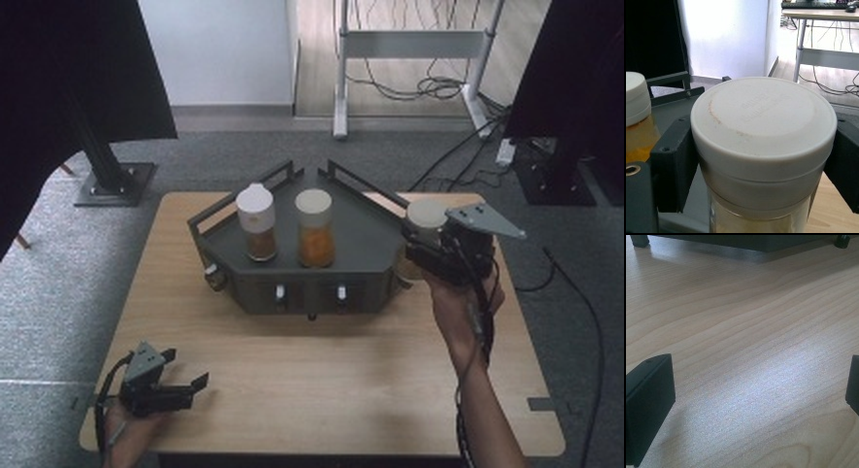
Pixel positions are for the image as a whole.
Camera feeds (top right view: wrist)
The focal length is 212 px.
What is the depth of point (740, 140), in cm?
6.7
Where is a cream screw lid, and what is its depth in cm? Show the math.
Position in the image: (763, 131)
Endpoints: (692, 129), (836, 129)
Apparent size = 836 - 692 = 144 px
Physical size: about 4.9 cm
Depth = focal length * physical size / apparent size = 212 * 4.9 / 144 = 7.2 cm
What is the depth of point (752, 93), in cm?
8.8
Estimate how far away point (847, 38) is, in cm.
271.4
